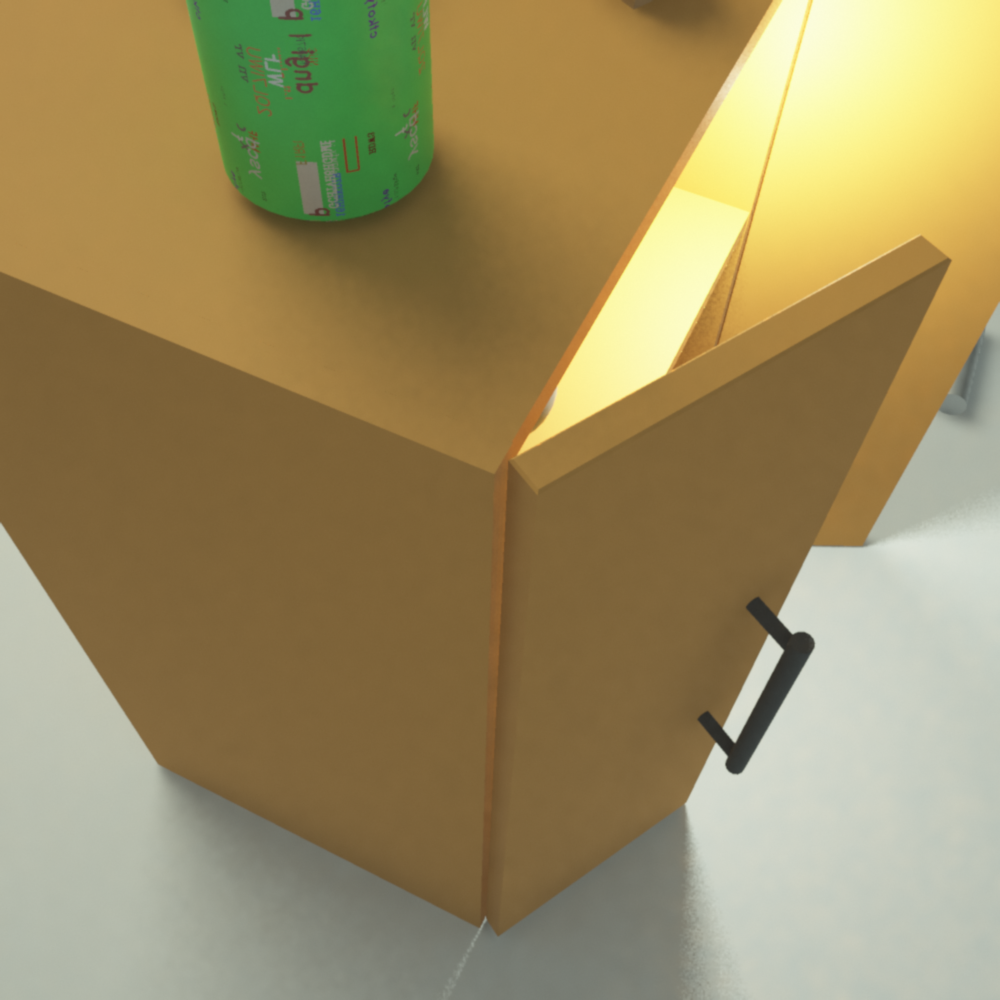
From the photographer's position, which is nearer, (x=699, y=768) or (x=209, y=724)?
(x=209, y=724)

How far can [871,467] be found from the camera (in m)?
0.830

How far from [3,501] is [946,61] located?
488mm

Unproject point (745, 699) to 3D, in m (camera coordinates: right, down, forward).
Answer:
(0.184, 0.149, 0.851)

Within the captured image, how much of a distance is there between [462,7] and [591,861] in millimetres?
540

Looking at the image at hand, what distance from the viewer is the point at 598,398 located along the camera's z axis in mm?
547

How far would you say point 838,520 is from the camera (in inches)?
35.09

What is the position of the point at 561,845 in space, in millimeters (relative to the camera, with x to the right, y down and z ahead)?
(36, 200, 660)

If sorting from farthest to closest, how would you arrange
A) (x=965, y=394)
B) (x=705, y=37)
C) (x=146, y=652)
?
(x=965, y=394)
(x=146, y=652)
(x=705, y=37)

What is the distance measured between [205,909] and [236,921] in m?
0.023

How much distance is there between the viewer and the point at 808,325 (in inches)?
13.51

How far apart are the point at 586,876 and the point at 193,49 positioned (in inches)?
22.95

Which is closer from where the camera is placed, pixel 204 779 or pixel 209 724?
pixel 209 724

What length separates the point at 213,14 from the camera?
30.3 centimetres

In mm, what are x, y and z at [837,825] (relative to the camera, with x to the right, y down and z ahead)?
(237, 229, 801)

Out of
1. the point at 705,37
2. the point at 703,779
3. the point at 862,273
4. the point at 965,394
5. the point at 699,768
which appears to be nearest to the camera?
the point at 862,273

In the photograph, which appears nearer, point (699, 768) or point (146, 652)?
point (146, 652)

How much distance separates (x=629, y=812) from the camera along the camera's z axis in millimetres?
708

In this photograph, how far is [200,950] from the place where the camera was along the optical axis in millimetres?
746

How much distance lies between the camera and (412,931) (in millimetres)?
755

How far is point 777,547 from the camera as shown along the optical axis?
0.478 meters

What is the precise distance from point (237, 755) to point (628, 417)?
450 mm

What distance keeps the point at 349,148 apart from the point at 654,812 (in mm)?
547
